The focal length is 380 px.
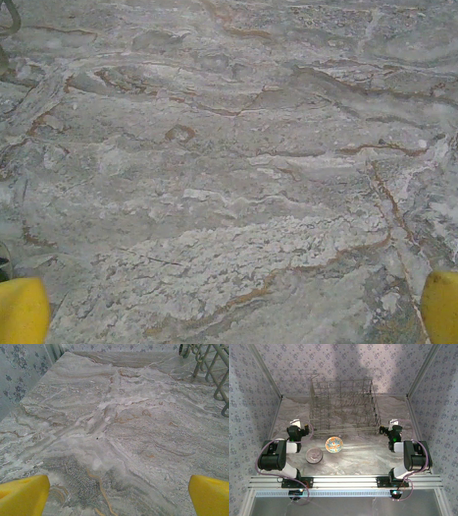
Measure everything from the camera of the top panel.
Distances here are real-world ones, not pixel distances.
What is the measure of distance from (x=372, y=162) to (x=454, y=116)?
6.1 cm

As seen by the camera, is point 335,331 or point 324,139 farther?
point 324,139

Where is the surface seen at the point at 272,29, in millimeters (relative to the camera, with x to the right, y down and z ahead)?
(28, -93, 244)

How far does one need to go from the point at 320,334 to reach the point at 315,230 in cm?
4.2

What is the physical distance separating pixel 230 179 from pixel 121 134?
0.061 meters

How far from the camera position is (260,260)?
0.159m

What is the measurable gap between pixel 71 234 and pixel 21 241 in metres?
0.021

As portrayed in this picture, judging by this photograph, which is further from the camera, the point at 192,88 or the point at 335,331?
the point at 192,88

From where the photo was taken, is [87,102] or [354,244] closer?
[354,244]

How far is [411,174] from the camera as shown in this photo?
183mm

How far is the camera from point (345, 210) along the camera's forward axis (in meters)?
0.172

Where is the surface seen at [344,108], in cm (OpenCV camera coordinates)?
(6.3, -3.5, 20.6)

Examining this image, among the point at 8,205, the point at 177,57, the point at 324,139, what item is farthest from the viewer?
the point at 177,57

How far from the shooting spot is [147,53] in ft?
0.750

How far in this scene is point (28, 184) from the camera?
177mm

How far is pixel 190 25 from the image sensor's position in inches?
9.64

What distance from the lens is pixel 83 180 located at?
0.179 m

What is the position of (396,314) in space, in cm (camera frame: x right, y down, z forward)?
(6.4, 5.4, 14.8)

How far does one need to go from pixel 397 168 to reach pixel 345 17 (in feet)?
0.403

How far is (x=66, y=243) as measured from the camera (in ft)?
0.530

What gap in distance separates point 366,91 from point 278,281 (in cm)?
12.1

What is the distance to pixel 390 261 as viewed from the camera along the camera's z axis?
6.26 inches

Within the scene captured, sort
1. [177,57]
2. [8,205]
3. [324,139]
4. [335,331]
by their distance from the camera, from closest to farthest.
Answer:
[335,331] < [8,205] < [324,139] < [177,57]
